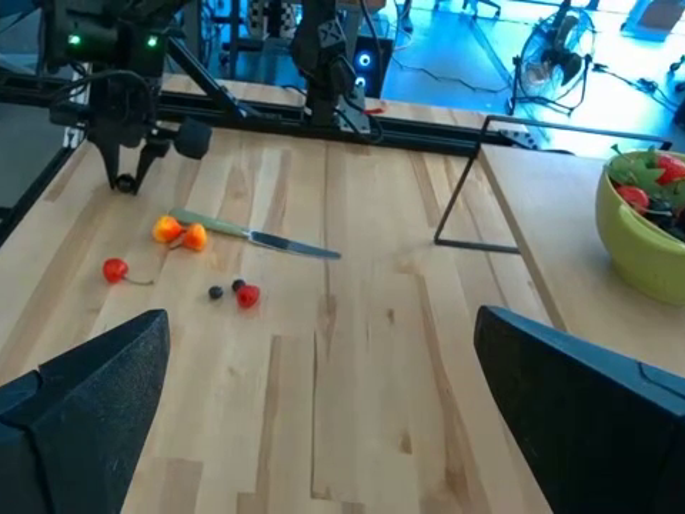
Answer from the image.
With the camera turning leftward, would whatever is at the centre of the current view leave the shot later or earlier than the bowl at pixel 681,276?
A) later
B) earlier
A) later
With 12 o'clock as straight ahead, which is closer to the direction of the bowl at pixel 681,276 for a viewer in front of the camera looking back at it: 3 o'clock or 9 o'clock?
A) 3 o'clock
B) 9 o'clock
B) 9 o'clock
